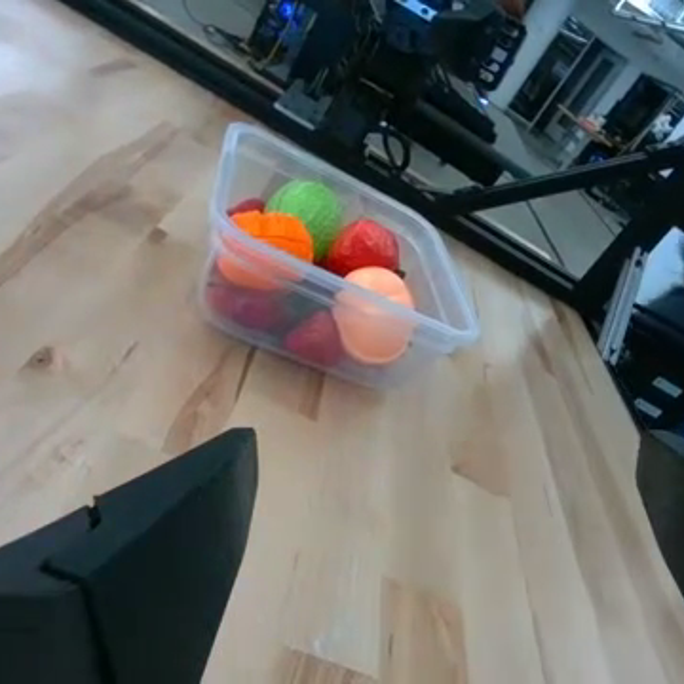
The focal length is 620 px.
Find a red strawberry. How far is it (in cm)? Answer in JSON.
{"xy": [316, 342], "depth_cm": 33.8}
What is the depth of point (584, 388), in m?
0.53
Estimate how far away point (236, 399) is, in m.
0.30
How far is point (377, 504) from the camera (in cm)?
30.1
